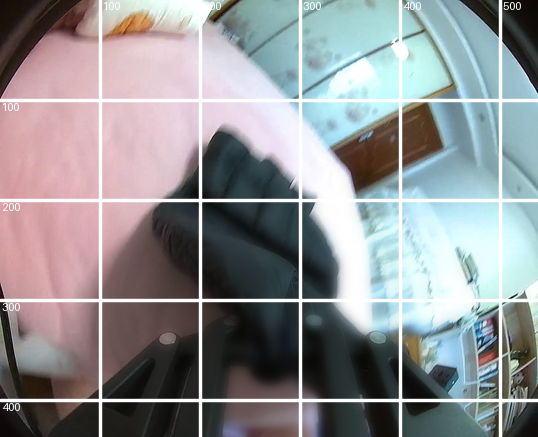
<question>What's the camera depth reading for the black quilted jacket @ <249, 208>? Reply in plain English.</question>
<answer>Its depth is about 0.38 m.</answer>
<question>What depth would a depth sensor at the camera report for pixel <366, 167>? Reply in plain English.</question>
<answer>2.77 m.</answer>
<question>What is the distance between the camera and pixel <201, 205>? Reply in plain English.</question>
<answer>It's roughly 0.33 m from the lens.</answer>
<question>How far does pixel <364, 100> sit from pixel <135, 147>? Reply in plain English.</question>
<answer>2.19 m</answer>
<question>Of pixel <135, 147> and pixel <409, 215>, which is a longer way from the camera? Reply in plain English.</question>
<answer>Pixel <409, 215> is deeper.</answer>
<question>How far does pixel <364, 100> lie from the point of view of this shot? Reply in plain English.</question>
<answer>Pixel <364, 100> sits about 1.68 m away.</answer>
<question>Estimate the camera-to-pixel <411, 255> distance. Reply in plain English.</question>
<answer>The camera is 1.31 m from pixel <411, 255>.</answer>
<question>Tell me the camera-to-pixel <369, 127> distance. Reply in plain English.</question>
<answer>Around 1.87 m.</answer>
